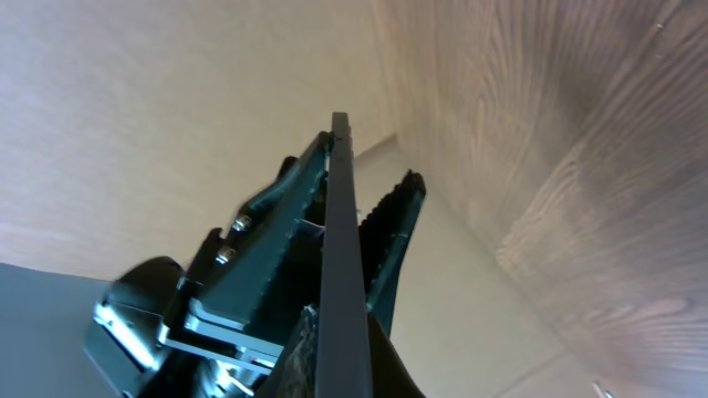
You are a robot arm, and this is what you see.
how far the surface at (32, 66) from the surface at (531, 198) 60.7 cm or so.
From this vantage point, how far off is the surface at (564, 173)? 37.0 cm, roughly.
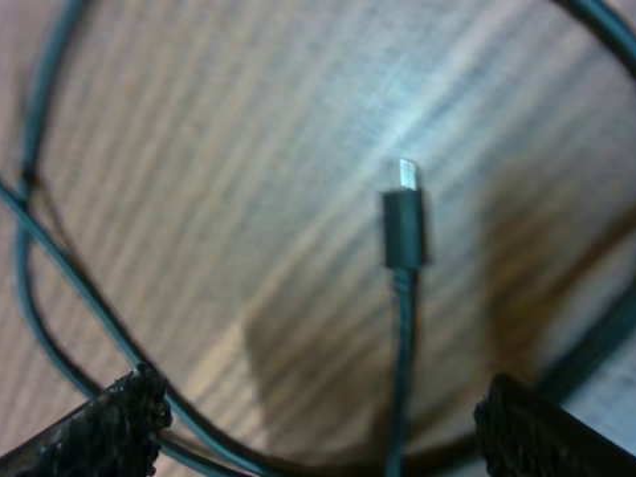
how far the surface at (211, 431) from the surface at (153, 31) 13.2 cm or so.
From this vantage point, how far off is the surface at (172, 135)? 13.8 cm, roughly.
